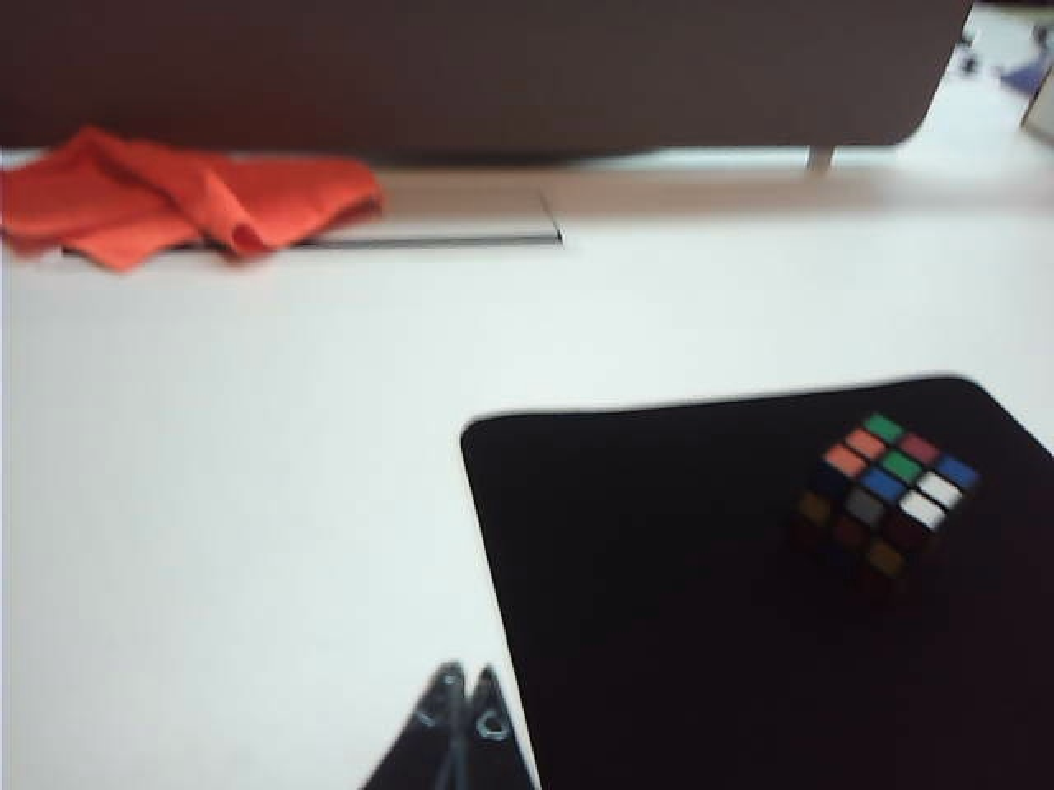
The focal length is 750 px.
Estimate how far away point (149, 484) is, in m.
0.39
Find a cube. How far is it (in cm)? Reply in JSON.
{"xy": [883, 492], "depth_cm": 34.8}
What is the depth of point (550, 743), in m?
0.30
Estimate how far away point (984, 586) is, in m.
0.39
